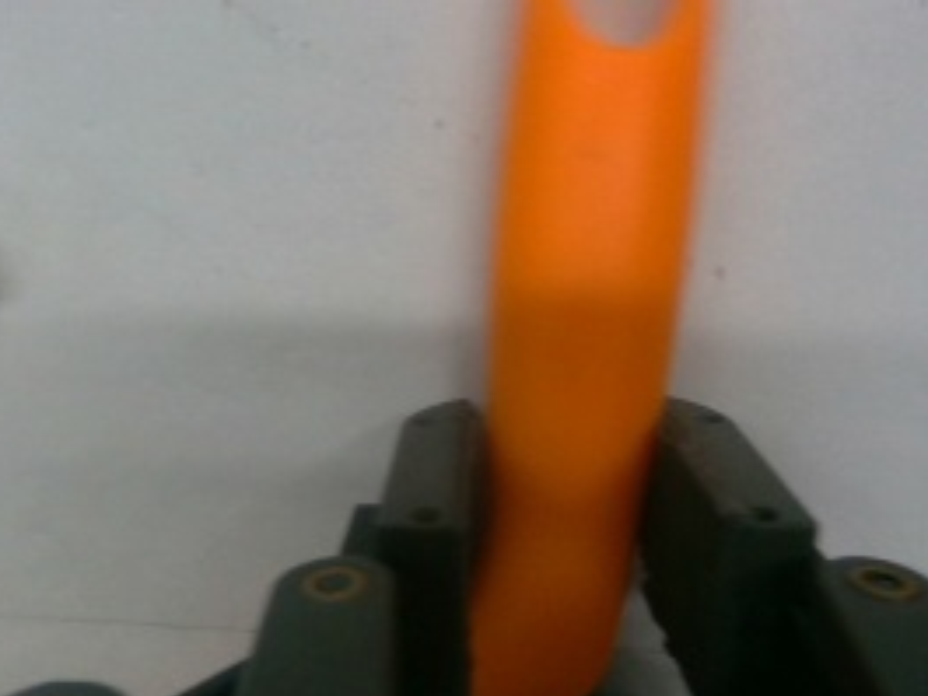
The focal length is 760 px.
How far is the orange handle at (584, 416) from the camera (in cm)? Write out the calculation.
Physical size ≈ 1.9 cm
Edges: (487, 400), (656, 428)
Apparent size = sqrt((656 - 487)^2 + (428 - 400)^2) = 171 px
Distance = focal length * physical size / apparent size = 760 * 1.9 / 171 = 8.4 cm
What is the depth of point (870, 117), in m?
0.10
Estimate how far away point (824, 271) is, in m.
0.11
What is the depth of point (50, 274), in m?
0.10
